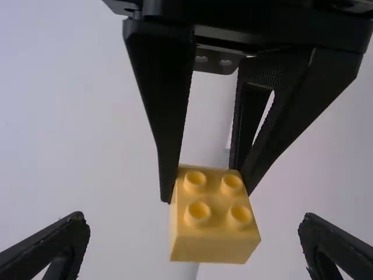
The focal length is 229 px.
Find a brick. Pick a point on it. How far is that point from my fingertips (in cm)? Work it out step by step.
Where the fingertips would meet: at (192, 224), depth ≈ 9.5 cm
Brick: at (214, 215), depth ≈ 8.3 cm
Forward = object depth - fingertip depth = 8.3 - 9.5 = -1.2 cm
Right of the fingertips ≈ 0.8 cm
Down from the fingertips ≈ -0.8 cm
Distance = √(forward² + right² + down²) = √((-1.2)² + 0.8² + (-0.8)²) = 1.6 cm
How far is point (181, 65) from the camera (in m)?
0.066
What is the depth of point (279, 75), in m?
0.084
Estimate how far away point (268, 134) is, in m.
0.086
